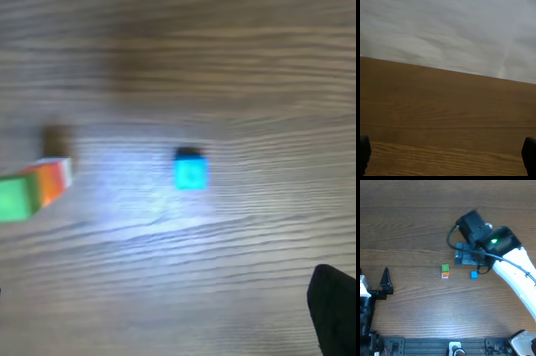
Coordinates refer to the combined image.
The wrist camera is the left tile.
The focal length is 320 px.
Of the two candidates, the blue cube near (189, 170) and the green cube near (6, 198), the one nearest the TCP is the green cube.
The orange cube near (47, 182) is at a depth of 24 cm.
